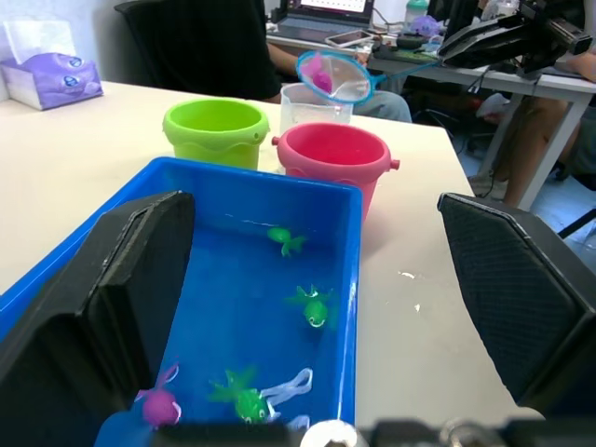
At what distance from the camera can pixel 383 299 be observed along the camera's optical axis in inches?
12.22

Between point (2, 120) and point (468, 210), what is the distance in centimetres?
70.8

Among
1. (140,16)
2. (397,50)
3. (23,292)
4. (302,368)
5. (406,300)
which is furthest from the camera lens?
(397,50)

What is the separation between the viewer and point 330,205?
1.042 ft

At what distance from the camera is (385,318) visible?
11.50 inches

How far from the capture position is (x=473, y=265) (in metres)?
0.083

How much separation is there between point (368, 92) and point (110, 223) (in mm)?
431

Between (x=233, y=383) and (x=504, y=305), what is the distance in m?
0.188

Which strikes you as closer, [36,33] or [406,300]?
[406,300]

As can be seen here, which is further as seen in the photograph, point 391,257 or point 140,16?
point 140,16

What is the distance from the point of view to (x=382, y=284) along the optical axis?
326 millimetres

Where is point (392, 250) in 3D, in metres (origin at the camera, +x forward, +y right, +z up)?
(0.370, 0.096, -0.030)

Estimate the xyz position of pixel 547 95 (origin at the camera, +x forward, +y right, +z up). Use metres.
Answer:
(1.160, 0.807, 0.404)

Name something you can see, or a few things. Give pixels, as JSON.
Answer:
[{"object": "laptop", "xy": [321, 12]}]

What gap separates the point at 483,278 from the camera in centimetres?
7.9

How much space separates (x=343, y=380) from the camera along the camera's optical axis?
6.80 inches

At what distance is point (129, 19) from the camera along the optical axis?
83.9 centimetres

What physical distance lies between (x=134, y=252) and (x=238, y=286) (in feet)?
0.770
